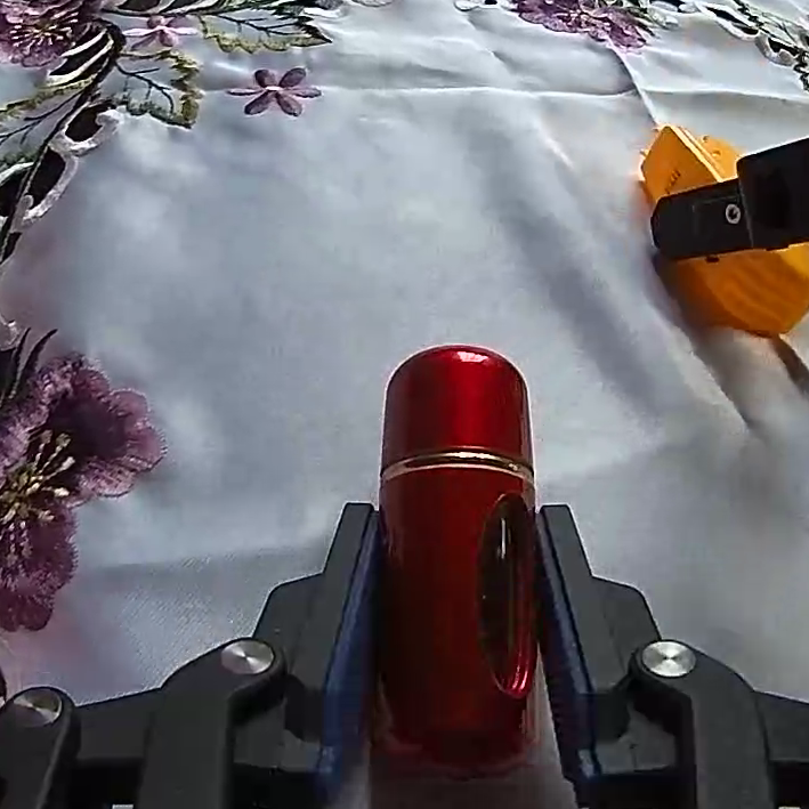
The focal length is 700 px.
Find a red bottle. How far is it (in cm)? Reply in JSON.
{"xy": [460, 640], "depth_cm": 9.4}
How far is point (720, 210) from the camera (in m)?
0.166
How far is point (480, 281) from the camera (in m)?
0.178
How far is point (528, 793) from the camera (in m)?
0.104
